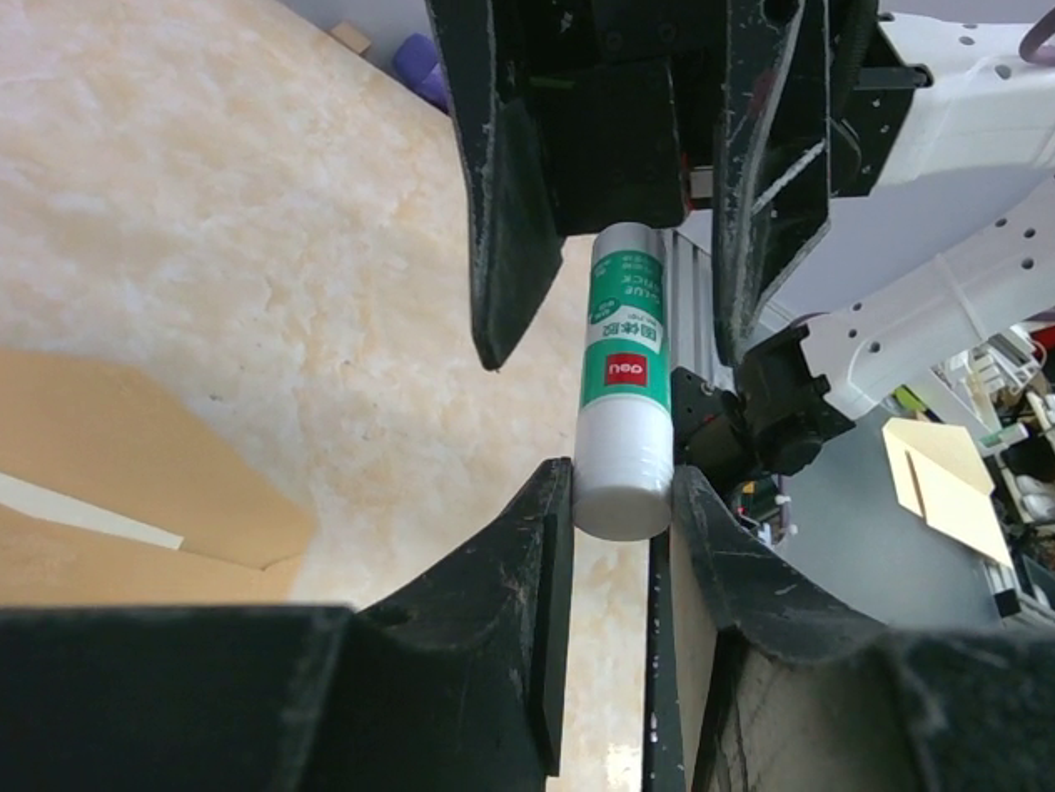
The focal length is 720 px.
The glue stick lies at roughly 0.14 meters from the camera.
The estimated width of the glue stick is 0.02 meters.
